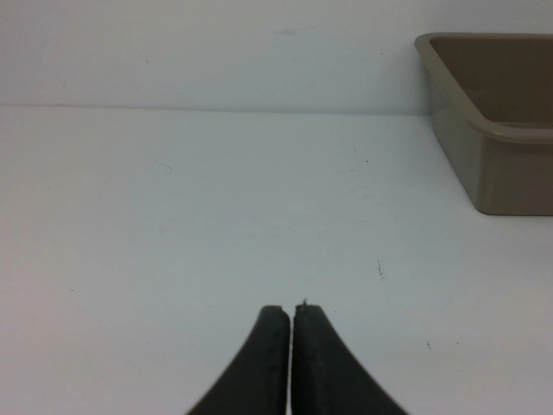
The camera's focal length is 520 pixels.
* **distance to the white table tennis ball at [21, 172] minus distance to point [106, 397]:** Can't see any white table tennis ball
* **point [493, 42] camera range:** 51.6 cm
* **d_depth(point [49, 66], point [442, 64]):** 10.3 cm
